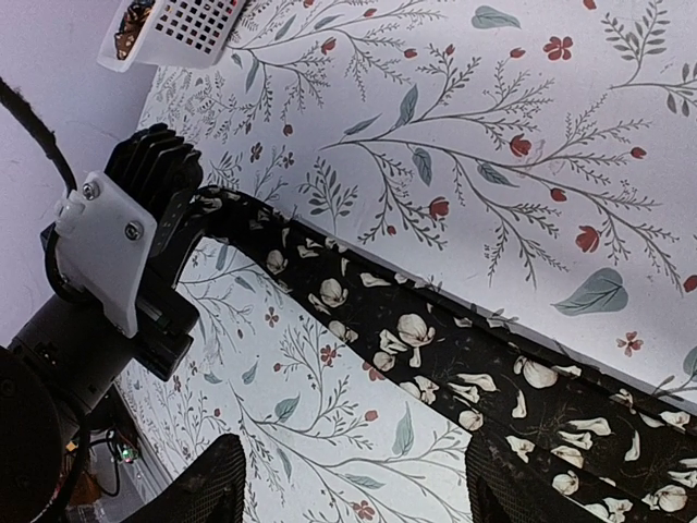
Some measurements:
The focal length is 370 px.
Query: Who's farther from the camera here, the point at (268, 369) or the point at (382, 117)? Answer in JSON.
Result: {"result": "point at (268, 369)"}
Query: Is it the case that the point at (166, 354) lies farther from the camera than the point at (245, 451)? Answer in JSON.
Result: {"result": false}
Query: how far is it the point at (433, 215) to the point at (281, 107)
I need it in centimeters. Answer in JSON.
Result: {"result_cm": 16.7}
